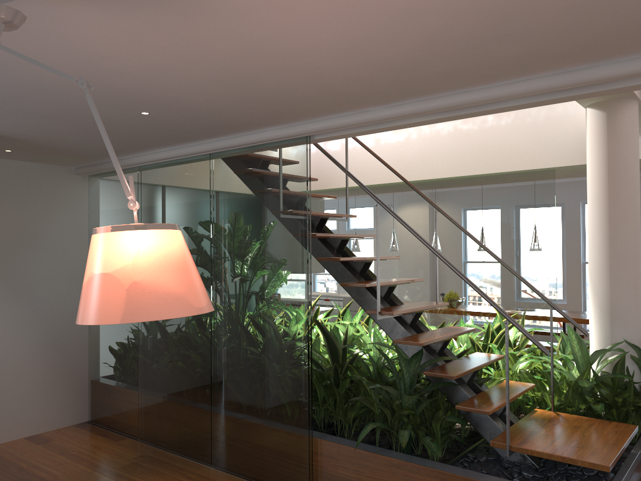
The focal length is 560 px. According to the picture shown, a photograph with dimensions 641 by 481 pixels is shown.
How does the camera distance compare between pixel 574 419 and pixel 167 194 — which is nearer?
pixel 574 419

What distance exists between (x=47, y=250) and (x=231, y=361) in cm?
217

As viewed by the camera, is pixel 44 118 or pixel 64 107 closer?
pixel 64 107

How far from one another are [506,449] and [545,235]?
2.55 meters

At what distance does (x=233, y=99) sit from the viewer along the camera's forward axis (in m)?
2.86

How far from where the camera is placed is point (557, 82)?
2.46 metres

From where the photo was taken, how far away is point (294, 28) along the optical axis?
1.96 m

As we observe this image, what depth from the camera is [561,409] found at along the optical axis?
3.64 meters

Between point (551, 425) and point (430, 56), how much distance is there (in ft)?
7.43

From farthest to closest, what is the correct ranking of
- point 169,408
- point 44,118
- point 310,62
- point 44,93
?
point 169,408
point 44,118
point 44,93
point 310,62

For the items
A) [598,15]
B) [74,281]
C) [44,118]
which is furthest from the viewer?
[74,281]

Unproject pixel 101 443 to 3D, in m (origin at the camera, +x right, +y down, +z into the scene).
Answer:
(-1.80, 1.66, 4.55)

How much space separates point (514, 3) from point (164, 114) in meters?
2.05

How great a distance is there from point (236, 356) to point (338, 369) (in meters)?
0.72

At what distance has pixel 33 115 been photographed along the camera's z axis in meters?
3.17

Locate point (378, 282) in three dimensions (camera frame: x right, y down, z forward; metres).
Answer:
(0.36, 0.26, 3.42)

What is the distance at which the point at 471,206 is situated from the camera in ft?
17.7

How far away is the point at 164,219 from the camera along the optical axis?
4396mm

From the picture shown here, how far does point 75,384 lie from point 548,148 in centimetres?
472

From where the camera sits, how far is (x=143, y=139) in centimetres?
388

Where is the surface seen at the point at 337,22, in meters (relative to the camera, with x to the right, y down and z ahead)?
(0.06, -0.75, 1.91)

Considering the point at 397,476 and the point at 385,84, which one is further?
the point at 397,476

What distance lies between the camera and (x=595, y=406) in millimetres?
3412
